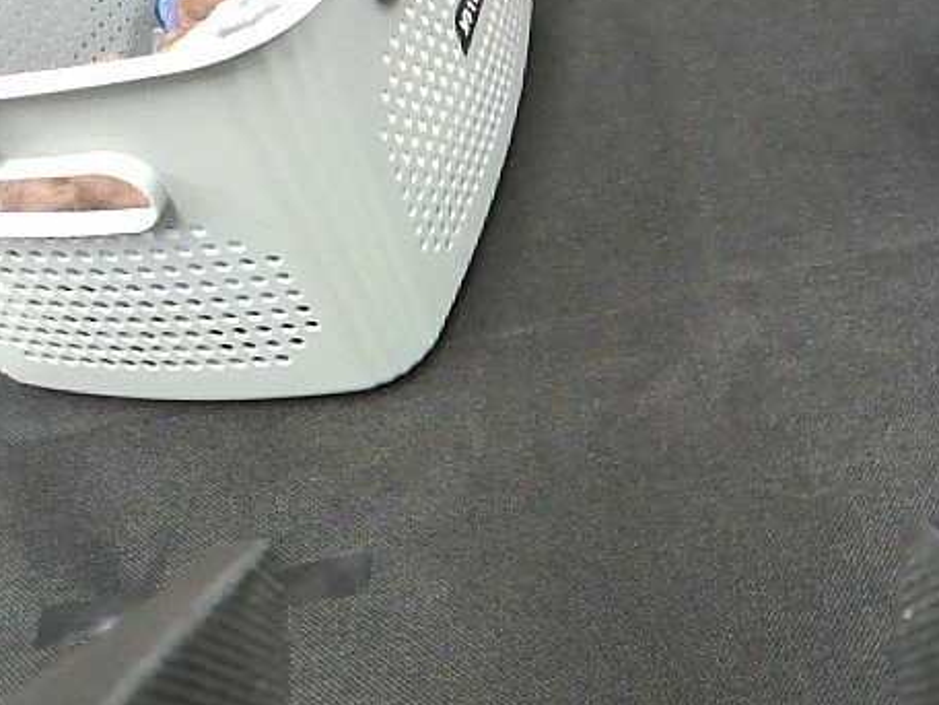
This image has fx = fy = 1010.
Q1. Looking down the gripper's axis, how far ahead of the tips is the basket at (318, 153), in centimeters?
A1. Roughly 25.3 cm

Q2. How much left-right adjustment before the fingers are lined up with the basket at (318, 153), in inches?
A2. Left by 3.4 in

